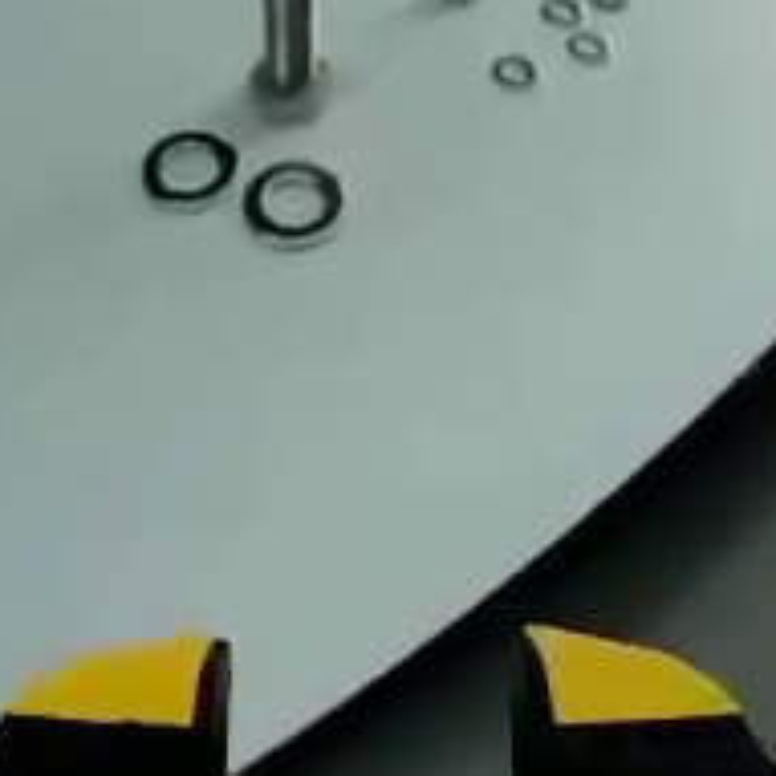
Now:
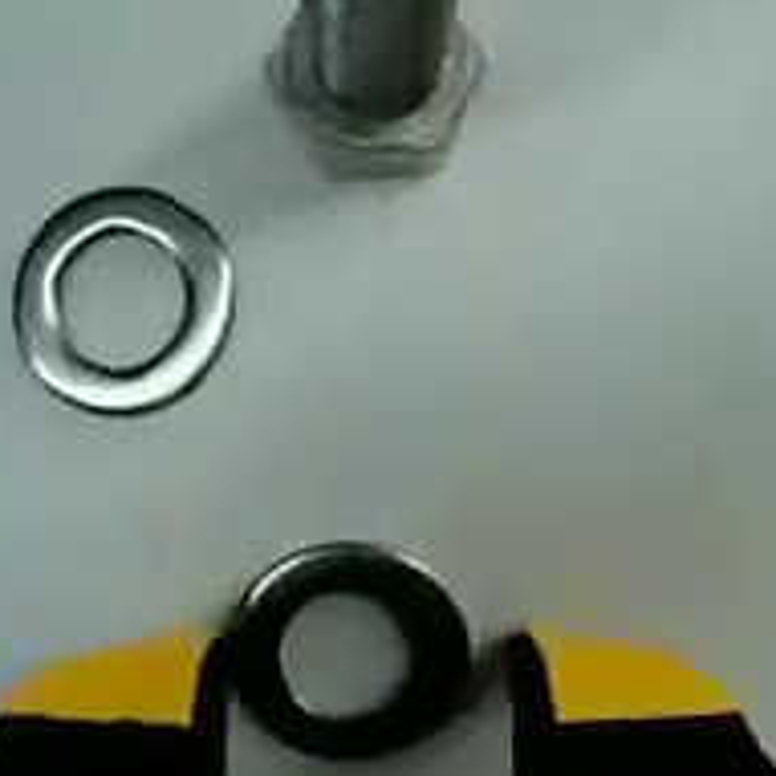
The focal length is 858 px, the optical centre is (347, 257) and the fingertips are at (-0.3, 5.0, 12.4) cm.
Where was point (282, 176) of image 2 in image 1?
[251, 125]
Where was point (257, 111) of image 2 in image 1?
[241, 105]
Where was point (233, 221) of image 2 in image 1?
[234, 141]
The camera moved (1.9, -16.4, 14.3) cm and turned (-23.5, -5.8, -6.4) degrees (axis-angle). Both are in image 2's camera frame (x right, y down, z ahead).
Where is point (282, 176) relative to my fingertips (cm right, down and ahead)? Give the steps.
Same point in image 1: (251, 125)
Lens distortion: small
Corrected for the turn = (251, 125) rotated by (23.5, 5.8, 6.4) degrees = (370, -289)
Shift in y = -289 - 176 = -465 px
Pixels from centre = -289 - 257 = -546 px
Depth = (focal length * move down - pixels from centre * move ahead) / shift = (858 * (-16.4) - (-546) * 14.3) / (-465) = (-14071.2 - (-7807.8)) / (-465) = -6263.4 / (-465) = 13.5 cm
Right of the camera = (x - centre x) * depth / focal length = (282 - 347) * 13.5 / 858 = -1.0 cm
Down from the camera = (y - centre y) * depth / focal length = (176 - 257) * 13.5 / 858 = -1.3 cm
From the fingertips = (right, down, depth) - fingertips = (-1.0, -1.3, 13.5) - (-0.3, 5.0, 12.4) = (-0.7, -6.3, 1.1) cm
Would the fingertips close on that exact spot? no
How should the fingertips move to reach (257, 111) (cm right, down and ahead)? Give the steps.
Same point in image 1: (241, 105)
Lens distortion: small
Corrected for the turn = (241, 105) rotated by (23.5, 5.8, 6.4) degrees = (361, -317)
Shift in y = -317 - 111 = -428 px
Pixels from centre = -317 - 257 = -574 px
Depth = (focal length * move down - pixels from centre * move ahead) / shift = (858 * (-16.4) - (-574) * 14.3) / (-428) = (-14071.2 - (-8208.2)) / (-428) = -5863 / (-428) = 13.7 cm
Right of the camera = (x - centre x) * depth / focal length = (257 - 347) * 13.7 / 858 = -1.4 cm
Down from the camera = (y - centre y) * depth / focal length = (111 - 257) * 13.7 / 858 = -2.3 cm
From the fingertips = (right, down, depth) - fingertips = (-1.4, -2.3, 13.7) - (-0.3, 5.0, 12.4) = (-1.1, -7.3, 1.3) cm
Would the fingertips close on that exact spot? no
